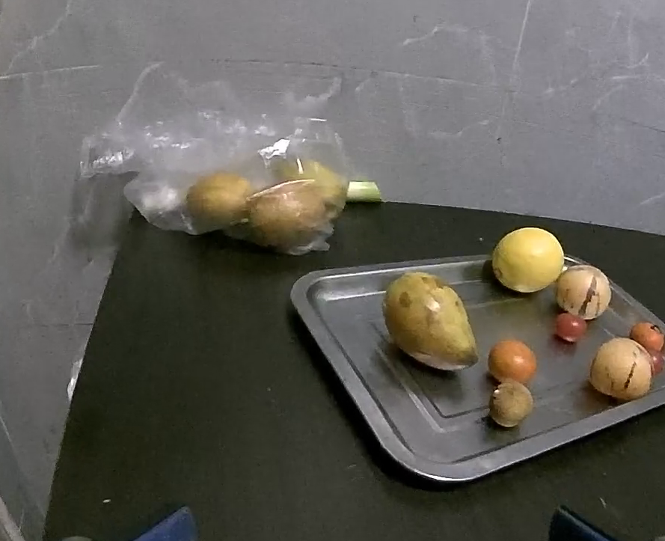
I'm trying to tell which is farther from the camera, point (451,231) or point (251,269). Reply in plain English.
Looks like point (451,231).
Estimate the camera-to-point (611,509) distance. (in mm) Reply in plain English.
269mm from the camera.
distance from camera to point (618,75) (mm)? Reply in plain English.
Depth: 545mm.
